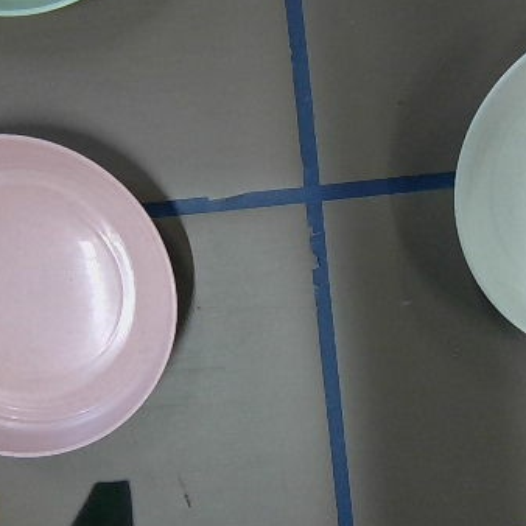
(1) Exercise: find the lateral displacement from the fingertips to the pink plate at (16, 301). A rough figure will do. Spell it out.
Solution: Nineteen centimetres to the left.
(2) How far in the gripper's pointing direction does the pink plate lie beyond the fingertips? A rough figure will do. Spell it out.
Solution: Thirty centimetres.
